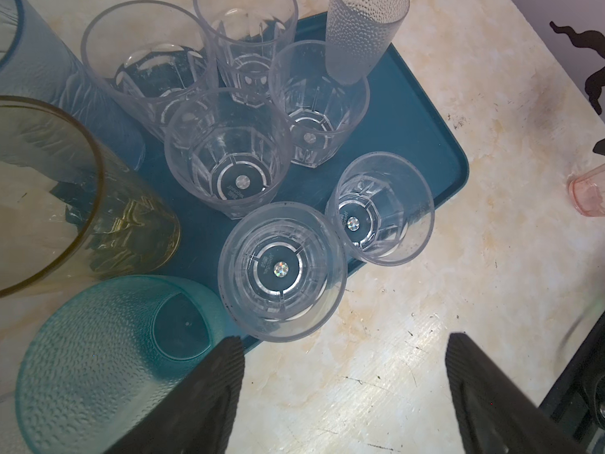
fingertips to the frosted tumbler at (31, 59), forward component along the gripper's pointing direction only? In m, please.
0.084
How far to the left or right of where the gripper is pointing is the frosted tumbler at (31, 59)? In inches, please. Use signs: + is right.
-5.9
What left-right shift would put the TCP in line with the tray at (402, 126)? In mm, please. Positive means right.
77
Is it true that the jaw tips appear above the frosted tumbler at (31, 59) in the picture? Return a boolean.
false
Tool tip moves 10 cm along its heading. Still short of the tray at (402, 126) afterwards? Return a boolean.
true
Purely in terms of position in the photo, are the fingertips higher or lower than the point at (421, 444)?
higher
